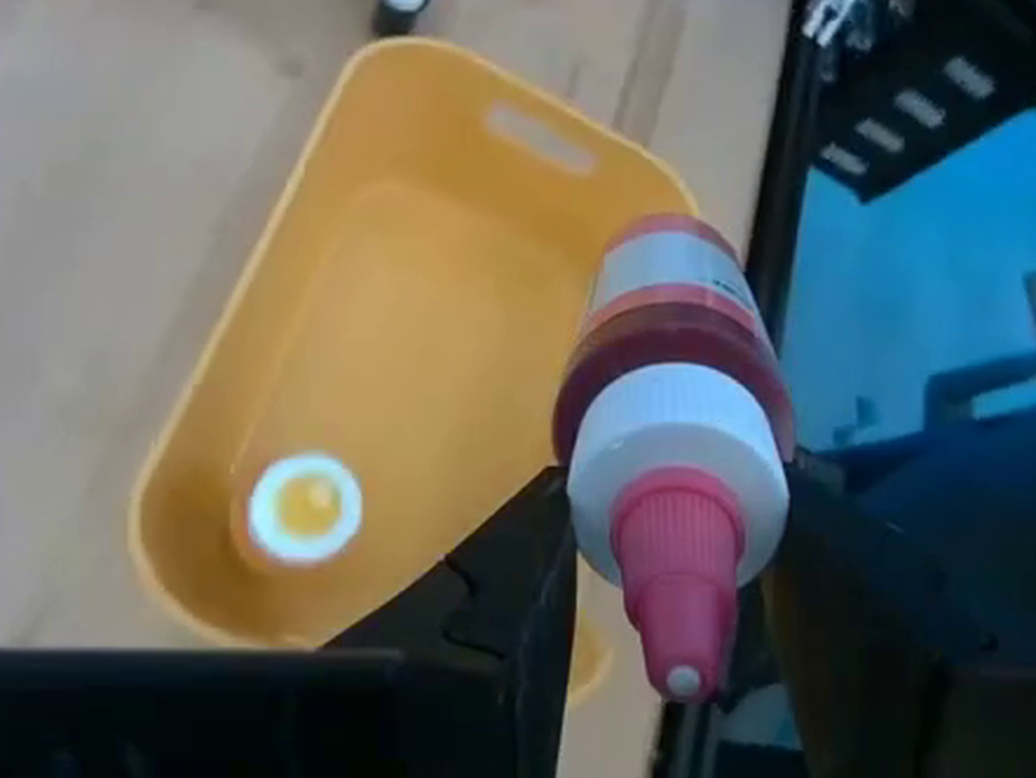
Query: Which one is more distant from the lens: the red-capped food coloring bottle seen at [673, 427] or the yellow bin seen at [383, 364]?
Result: the yellow bin
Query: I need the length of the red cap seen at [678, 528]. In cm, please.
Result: roughly 2.6 cm
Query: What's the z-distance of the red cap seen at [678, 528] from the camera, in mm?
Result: roughly 83 mm
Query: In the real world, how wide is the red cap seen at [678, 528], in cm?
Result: roughly 1.2 cm
